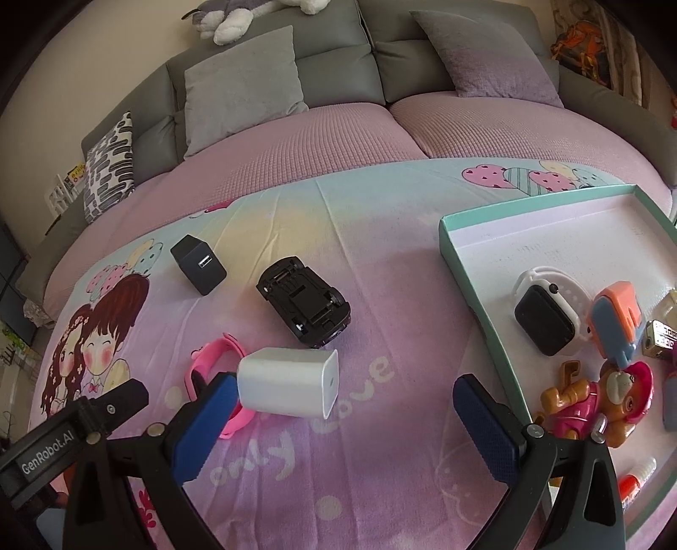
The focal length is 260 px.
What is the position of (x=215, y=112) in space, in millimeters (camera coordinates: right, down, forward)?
(-370, -541, 542)

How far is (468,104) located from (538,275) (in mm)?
550

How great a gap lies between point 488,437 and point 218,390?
4.08 inches

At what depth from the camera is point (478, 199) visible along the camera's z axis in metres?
0.201

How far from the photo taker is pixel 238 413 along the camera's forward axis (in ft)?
0.416

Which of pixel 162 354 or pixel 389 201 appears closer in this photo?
pixel 162 354

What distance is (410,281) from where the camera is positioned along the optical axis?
0.168 metres

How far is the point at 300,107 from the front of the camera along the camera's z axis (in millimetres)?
574

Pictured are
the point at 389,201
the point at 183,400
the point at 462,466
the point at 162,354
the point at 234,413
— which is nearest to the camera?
the point at 462,466

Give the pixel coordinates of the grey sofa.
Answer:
[330,59]

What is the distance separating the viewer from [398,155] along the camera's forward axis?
1.104 feet

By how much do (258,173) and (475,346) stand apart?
38.7cm

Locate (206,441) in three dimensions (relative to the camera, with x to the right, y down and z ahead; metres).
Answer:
(-0.049, 0.052, 0.074)

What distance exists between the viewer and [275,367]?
11.2 centimetres

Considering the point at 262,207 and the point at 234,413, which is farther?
the point at 262,207

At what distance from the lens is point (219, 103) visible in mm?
532

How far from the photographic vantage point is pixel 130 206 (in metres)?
0.587

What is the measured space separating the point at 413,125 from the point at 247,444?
604mm
